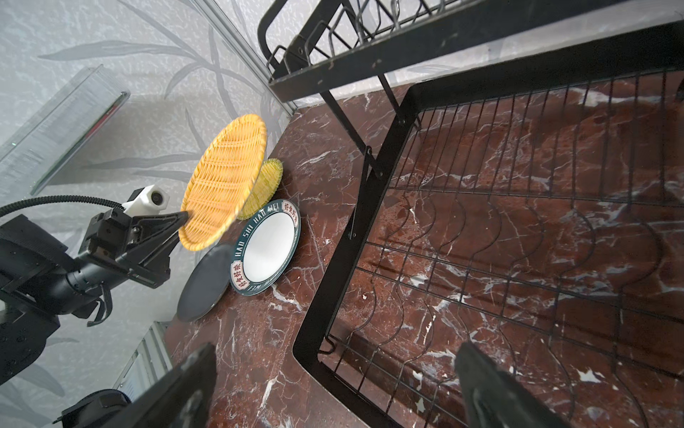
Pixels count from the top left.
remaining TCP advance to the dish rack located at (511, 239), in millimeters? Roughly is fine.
About 171 millimeters
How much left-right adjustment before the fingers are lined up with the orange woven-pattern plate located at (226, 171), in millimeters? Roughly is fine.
Left 151 millimeters
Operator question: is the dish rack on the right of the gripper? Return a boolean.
True
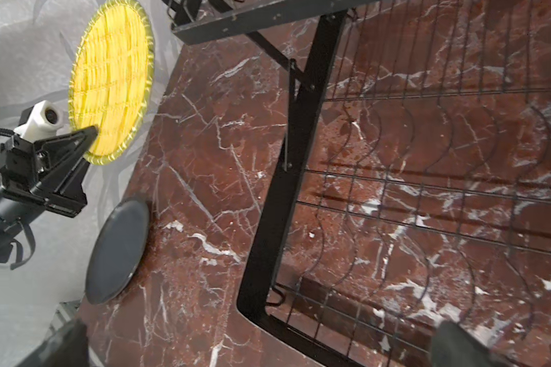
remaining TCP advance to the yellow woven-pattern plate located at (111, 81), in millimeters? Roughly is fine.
About 323 millimeters
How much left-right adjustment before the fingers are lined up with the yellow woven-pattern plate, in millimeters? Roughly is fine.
Left 174 millimeters
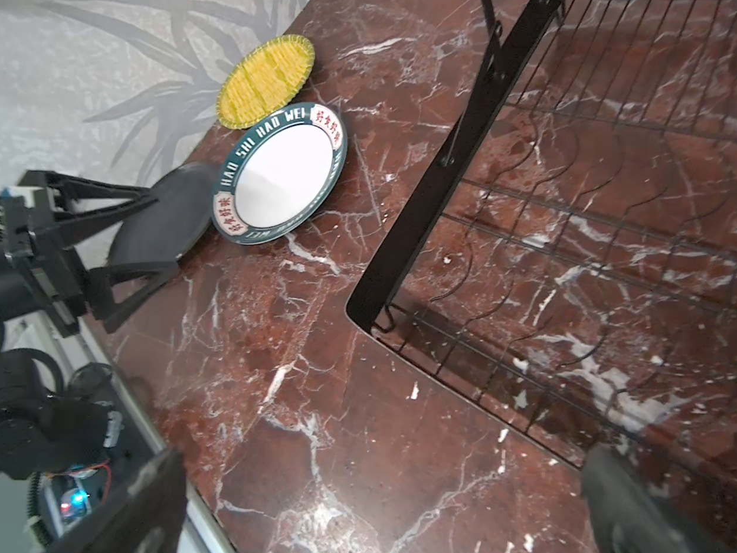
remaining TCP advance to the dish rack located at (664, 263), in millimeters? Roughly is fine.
About 199 millimeters
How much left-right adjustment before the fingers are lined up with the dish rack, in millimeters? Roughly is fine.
Right 210 millimeters
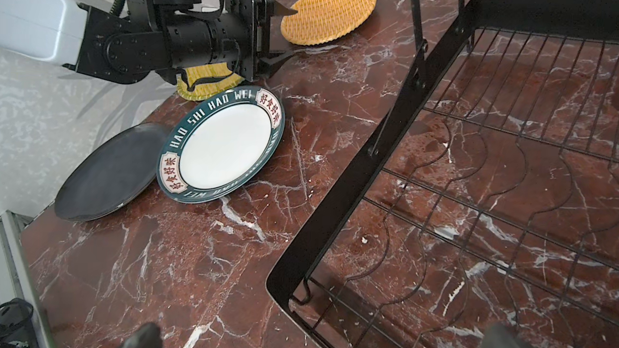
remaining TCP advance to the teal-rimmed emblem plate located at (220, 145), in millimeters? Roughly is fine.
About 372 millimeters
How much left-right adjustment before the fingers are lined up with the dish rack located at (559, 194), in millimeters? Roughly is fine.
Right 220 millimeters
